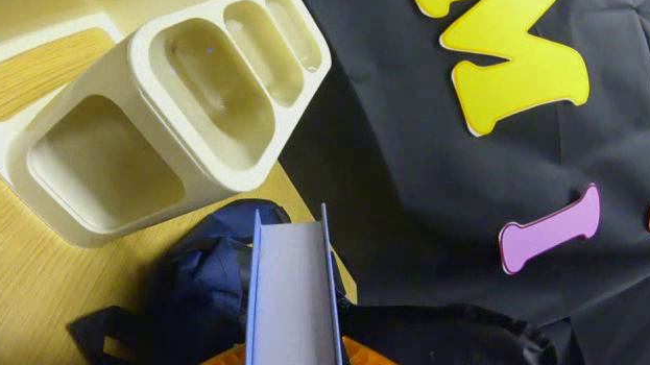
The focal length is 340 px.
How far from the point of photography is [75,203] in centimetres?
15.6

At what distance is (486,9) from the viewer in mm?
421

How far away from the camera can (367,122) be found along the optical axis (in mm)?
522

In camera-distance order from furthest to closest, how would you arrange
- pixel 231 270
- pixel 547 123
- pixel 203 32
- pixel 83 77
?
pixel 547 123 → pixel 231 270 → pixel 203 32 → pixel 83 77

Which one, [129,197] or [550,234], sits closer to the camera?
[129,197]

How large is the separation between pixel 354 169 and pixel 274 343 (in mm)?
477

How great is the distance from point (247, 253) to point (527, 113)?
1.779 ft

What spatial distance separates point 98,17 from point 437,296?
777 mm

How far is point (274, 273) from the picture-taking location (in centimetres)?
14.1

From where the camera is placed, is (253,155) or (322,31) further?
(322,31)

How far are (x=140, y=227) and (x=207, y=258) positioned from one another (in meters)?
0.093

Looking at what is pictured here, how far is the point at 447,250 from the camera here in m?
0.656

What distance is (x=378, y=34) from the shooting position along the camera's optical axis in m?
0.454

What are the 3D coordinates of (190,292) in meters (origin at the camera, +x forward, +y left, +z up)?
(0.220, 0.101, -0.093)

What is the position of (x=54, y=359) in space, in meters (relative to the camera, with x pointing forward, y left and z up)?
(0.117, 0.160, -0.115)

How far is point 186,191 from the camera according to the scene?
146mm

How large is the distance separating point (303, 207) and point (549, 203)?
497mm

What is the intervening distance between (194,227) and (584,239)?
0.747m

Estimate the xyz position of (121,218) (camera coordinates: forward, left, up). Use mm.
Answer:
(168, 120, -22)

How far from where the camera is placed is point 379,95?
1.658ft

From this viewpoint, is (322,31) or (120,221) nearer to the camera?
(120,221)

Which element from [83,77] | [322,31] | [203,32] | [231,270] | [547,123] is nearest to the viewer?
[83,77]

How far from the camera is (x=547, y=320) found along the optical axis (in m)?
0.584
